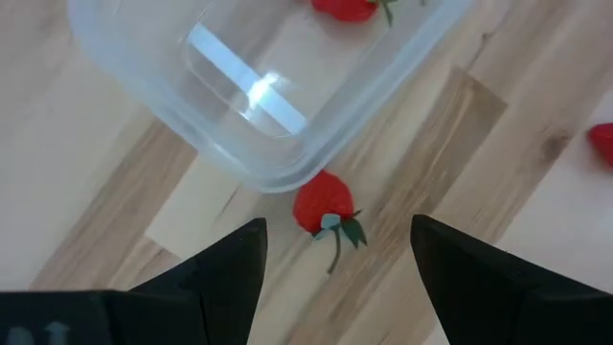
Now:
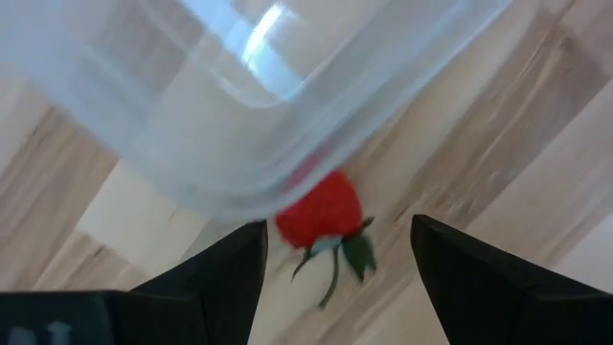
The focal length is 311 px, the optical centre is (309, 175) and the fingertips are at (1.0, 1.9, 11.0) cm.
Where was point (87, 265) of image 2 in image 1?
[148, 266]
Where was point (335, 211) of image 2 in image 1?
[335, 200]
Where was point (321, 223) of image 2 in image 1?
[325, 209]
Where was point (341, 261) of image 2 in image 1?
[341, 235]
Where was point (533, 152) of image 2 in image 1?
[466, 159]
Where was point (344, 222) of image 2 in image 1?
[342, 208]
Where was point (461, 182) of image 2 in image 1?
[421, 182]
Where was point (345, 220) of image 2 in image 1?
[343, 207]
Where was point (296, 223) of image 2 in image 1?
[307, 210]
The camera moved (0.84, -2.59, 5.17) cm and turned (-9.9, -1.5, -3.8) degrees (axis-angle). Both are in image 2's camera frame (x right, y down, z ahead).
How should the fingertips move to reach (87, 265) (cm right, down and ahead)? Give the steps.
Same point in image 1: (148, 266)
Lens distortion: small
Without the rotation = (148, 266) rotated by (9.9, 1.5, 3.8) degrees = (159, 199)
Parallax in x = 159 - 87 = 72 px
Pixels from centre = 159 - 309 = -150 px
Depth = (focal length × move right - pixels from centre × move ahead) / parallax = (311 × 0.84 - (-150) × 5.17) / 72 = (261.24 - (-775.5)) / 72 = 1036.74 / 72 = 14.4 cm
Right of the camera = (x - centre x) × depth / focal length = (87 - 309) × 14.4 / 311 = -10.3 cm
Down from the camera = (y - centre y) × depth / focal length = (265 - 175) × 14.4 / 311 = 4.2 cm
Offset = (right, down, depth) - fingertips = (-10.3, 4.2, 14.4) - (1.0, 1.9, 11.0) = (-11.3, 2.3, 3.4) cm
Between the fingers? no
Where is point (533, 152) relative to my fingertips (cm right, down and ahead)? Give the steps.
Same point in image 1: (466, 159)
Lens distortion: small
Without the rotation = (466, 159) rotated by (9.9, 1.5, 3.8) degrees = (482, 115)
Parallax in x = 482 - 533 = -51 px
Pixels from centre = 482 - 309 = 173 px
Depth = (focal length × move right - pixels from centre × move ahead) / parallax = (311 × 0.84 - 173 × 5.17) / (-51) = (261.24 - 894.41) / (-51) = -633.17 / (-51) = 12.4 cm
Right of the camera = (x - centre x) × depth / focal length = (533 - 309) × 12.4 / 311 = 8.9 cm
Down from the camera = (y - centre y) × depth / focal length = (152 - 175) × 12.4 / 311 = -0.9 cm
Offset = (right, down, depth) - fingertips = (8.9, -0.9, 12.4) - (1.0, 1.9, 11.0) = (7.9, -2.8, 1.4) cm
Between the fingers? no
